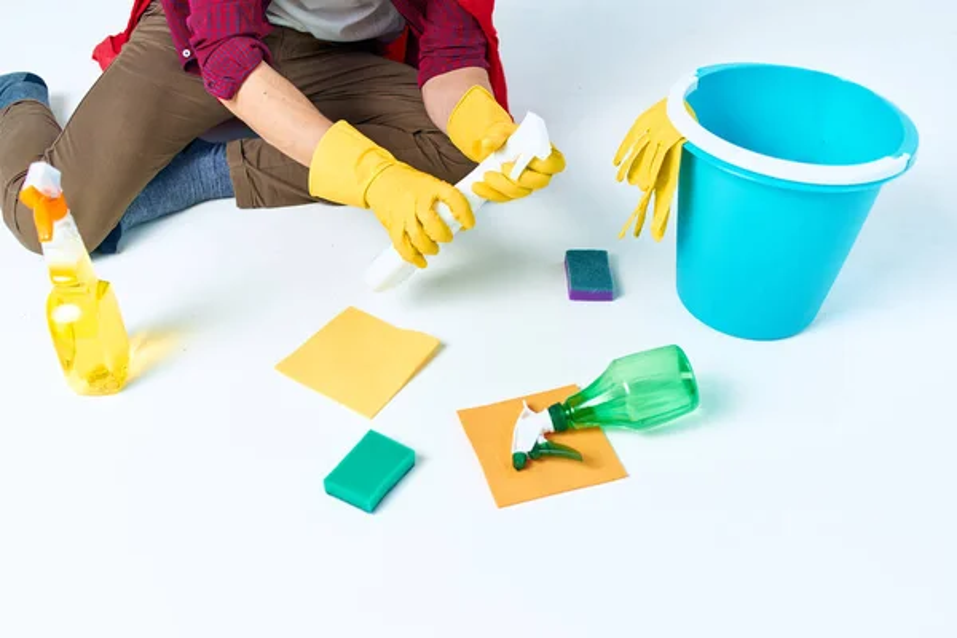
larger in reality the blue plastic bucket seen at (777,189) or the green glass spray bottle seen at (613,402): blue plastic bucket
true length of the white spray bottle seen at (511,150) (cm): 26
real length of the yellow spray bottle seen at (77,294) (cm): 26
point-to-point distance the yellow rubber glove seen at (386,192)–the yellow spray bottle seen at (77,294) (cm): 35
